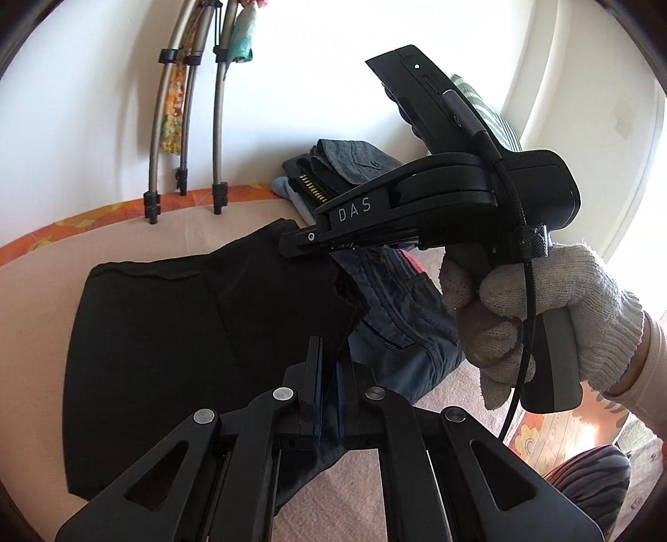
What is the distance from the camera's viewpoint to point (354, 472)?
166 mm

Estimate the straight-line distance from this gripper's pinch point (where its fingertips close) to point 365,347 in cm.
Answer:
10.6

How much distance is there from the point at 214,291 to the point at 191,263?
0.145 feet

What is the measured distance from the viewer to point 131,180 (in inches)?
12.63

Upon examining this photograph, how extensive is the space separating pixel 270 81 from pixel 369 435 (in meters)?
0.489

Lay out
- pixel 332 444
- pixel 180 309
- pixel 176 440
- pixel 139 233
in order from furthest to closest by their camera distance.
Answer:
pixel 139 233, pixel 180 309, pixel 332 444, pixel 176 440

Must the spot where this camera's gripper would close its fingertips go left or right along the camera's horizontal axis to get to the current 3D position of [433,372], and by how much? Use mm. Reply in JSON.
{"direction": "right", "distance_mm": 101}

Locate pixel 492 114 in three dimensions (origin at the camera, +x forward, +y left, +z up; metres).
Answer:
(0.506, -0.454, 0.460)

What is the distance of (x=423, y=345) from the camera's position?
0.790 ft

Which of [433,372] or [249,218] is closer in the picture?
[433,372]

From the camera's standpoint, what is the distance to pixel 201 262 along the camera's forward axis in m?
0.222

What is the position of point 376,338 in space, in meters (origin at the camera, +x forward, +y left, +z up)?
(0.237, -0.043, -0.058)

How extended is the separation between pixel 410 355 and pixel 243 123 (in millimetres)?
441

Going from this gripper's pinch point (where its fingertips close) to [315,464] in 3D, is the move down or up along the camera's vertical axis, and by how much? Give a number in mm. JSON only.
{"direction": "down", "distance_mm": 82}

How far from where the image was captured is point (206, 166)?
0.396 m

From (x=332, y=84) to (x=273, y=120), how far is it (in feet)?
0.458

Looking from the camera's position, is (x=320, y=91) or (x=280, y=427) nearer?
(x=280, y=427)

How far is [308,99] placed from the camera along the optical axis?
402 mm

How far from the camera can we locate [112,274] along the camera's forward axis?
18.1 centimetres

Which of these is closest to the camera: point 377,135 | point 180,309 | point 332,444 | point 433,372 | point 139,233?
point 332,444

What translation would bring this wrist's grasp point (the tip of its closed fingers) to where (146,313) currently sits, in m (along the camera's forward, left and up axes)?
(0.046, 0.158, 0.005)

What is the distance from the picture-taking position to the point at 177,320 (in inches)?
7.16

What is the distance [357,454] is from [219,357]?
0.138m

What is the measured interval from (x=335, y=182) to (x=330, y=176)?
0.062 feet

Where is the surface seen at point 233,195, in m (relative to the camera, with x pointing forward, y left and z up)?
(0.429, 0.178, 0.150)

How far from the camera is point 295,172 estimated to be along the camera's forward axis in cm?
43.7

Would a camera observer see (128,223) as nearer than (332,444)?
No
